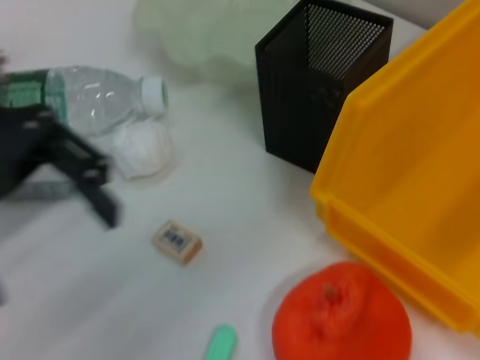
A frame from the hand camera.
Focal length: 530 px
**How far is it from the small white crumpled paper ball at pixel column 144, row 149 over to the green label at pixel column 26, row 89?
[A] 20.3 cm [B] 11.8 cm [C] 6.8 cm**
B

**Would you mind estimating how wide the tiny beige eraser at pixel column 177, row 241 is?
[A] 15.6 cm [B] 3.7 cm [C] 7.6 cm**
B

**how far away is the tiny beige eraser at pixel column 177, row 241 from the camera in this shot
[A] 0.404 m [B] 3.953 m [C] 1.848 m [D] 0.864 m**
A

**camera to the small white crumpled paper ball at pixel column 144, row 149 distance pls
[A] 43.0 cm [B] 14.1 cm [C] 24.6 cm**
A

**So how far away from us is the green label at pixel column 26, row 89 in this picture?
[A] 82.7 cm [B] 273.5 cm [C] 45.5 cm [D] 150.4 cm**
C

